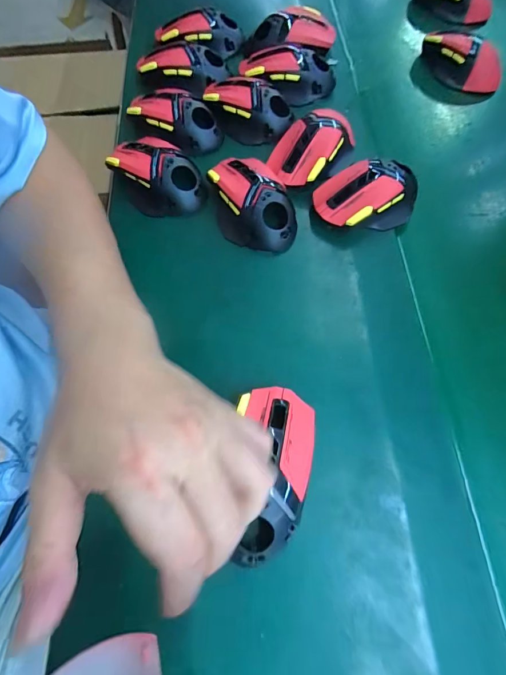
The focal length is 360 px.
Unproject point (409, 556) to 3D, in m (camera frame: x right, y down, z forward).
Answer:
(0.111, 0.154, 0.264)

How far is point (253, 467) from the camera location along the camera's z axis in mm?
192

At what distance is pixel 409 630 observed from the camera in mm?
249

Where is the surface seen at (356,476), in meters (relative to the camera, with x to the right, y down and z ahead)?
(0.080, 0.106, 0.284)

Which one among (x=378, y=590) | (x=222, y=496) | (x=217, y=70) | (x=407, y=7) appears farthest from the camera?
(x=407, y=7)

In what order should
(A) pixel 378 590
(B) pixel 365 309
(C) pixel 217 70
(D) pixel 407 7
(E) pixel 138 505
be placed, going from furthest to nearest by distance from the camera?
(D) pixel 407 7, (C) pixel 217 70, (B) pixel 365 309, (A) pixel 378 590, (E) pixel 138 505

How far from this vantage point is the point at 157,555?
157 millimetres

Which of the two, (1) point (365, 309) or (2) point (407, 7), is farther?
(2) point (407, 7)

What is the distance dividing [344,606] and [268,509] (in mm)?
86

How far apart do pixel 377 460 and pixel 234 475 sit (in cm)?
15.2

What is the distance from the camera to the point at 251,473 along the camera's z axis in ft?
0.63

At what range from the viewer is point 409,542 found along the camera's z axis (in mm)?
268

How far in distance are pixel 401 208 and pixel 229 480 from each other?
31.0cm

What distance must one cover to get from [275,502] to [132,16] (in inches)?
50.36

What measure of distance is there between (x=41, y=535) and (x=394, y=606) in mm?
230

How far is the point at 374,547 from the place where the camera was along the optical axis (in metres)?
0.27

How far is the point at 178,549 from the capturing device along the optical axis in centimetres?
15.8

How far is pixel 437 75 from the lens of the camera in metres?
0.47

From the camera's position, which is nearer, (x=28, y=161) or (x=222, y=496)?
(x=222, y=496)

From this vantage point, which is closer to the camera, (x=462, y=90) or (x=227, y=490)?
(x=227, y=490)

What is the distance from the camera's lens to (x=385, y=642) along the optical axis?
0.25 m

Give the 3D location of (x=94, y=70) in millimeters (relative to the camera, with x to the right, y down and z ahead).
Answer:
(-264, -446, 561)
